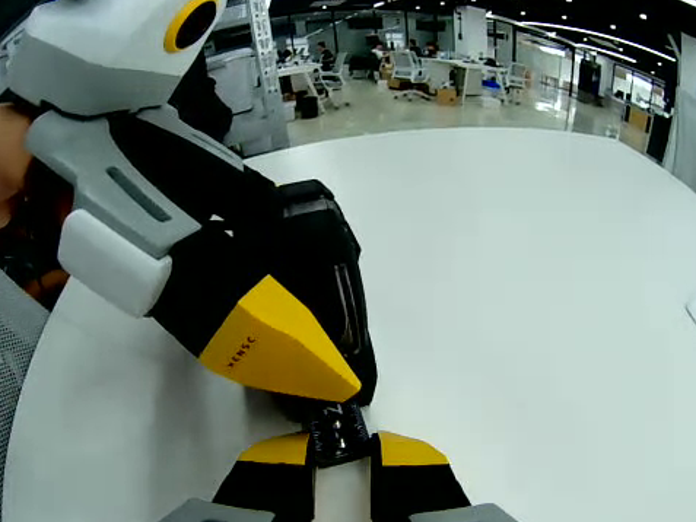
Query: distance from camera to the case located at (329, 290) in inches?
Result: 4.1
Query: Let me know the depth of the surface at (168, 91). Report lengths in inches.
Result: 4.3
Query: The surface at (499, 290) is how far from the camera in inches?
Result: 7.2
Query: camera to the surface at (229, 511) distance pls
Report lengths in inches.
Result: 1.9
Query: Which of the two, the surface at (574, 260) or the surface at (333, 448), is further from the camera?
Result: surface at (574, 260)
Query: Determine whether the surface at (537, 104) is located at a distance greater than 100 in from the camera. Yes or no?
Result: yes
